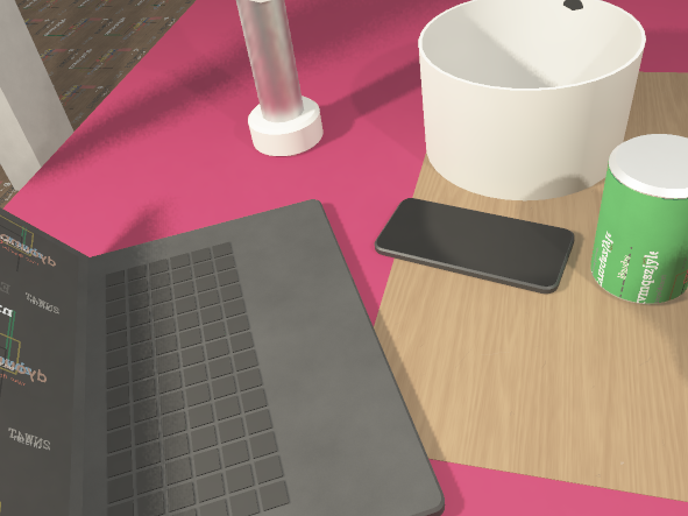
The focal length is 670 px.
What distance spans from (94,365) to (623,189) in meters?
0.408

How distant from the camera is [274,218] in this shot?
2.056 feet

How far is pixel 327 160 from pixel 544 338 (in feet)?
1.024

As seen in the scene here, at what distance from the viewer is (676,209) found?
1.460 feet

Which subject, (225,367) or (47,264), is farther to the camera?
(47,264)

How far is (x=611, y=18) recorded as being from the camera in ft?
2.106

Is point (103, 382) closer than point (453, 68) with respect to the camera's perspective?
Yes

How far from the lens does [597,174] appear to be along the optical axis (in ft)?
2.030

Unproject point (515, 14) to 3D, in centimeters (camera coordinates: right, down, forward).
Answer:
(17.8, -25.3, 69.7)

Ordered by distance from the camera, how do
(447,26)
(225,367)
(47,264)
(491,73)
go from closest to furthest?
(225,367) < (47,264) < (447,26) < (491,73)

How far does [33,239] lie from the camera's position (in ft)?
1.871

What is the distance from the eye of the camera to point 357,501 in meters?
0.411

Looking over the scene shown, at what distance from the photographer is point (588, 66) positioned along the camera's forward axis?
2.273ft

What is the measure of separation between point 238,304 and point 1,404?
7.25 inches

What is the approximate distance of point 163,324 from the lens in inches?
21.30

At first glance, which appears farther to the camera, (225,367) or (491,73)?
(491,73)

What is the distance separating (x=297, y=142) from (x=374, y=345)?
288 mm

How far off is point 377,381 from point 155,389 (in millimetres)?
163

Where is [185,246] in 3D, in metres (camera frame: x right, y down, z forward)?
(-0.144, -0.011, 0.612)

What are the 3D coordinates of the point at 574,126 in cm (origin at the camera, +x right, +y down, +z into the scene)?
(19.5, -11.1, 56.6)

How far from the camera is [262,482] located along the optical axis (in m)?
0.428

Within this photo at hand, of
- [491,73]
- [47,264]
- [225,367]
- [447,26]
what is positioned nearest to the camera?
[225,367]

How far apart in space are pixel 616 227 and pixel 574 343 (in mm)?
89
